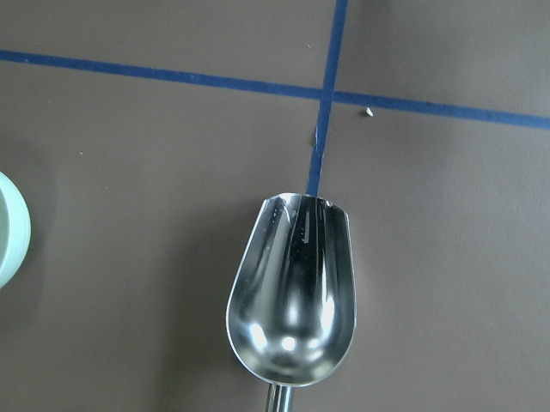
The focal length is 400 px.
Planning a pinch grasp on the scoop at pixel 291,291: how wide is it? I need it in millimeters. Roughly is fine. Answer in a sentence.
Edge to edge, the scoop at pixel 291,291 spans 97 mm.
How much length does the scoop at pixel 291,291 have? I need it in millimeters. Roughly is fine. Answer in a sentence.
Along its longest axis, the scoop at pixel 291,291 measures 149 mm.
